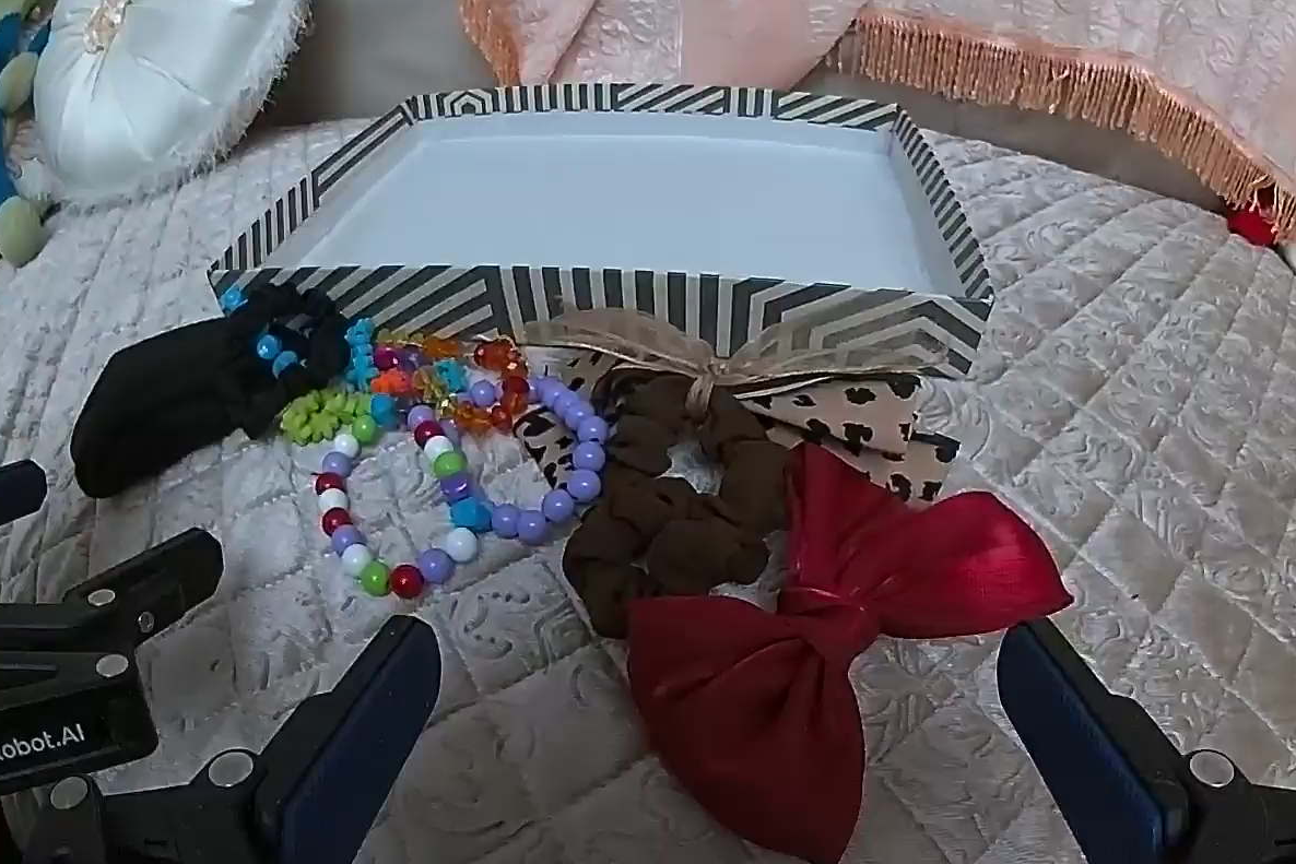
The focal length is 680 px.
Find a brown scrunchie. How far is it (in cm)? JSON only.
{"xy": [693, 543], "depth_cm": 15.8}
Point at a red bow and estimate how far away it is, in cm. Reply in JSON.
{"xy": [747, 706], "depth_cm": 13.5}
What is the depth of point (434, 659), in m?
0.105
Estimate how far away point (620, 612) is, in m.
0.152
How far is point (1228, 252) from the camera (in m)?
0.367
